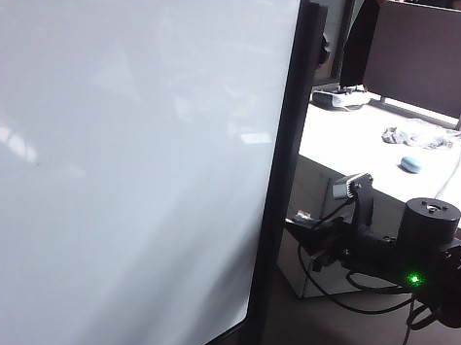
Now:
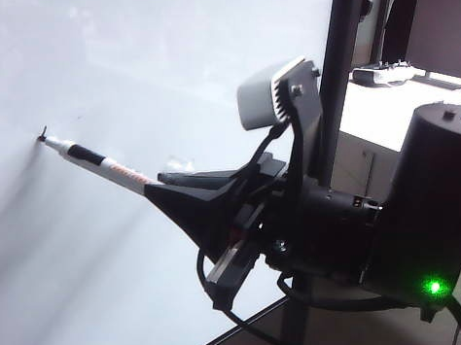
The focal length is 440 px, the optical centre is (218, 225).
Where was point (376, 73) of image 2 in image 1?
[335, 97]
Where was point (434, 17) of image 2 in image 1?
[391, 46]
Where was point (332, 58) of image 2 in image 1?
[290, 104]
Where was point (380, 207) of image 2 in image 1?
moved
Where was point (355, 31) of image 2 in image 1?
[312, 76]
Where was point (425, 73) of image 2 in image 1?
[380, 98]
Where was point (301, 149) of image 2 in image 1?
moved
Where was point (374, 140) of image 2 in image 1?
[332, 167]
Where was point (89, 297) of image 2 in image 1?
[45, 335]
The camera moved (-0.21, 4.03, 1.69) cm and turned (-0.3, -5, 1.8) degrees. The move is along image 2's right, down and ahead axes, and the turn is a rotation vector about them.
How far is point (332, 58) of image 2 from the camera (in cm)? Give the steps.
In image 1: (290, 104)
Lens distortion: small
With the camera's turn undone = (290, 104) rotated by (0.3, 5, -1.8) degrees = (326, 96)
Disparity in y = 96 - 58 = 38 px
Pixels from centre = 96 - 225 = -129 px
Depth = (focal length · move down - pixels from centre · move ahead) / disparity = (440 · 4.03 - (-129) · 1.69) / 38 = (1773.2 - (-218.01)) / 38 = 1991.21 / 38 = 52.4 cm
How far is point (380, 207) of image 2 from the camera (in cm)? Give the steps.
In image 1: it moved, so can't triangulate
Estimated depth ≈ 26.3 cm
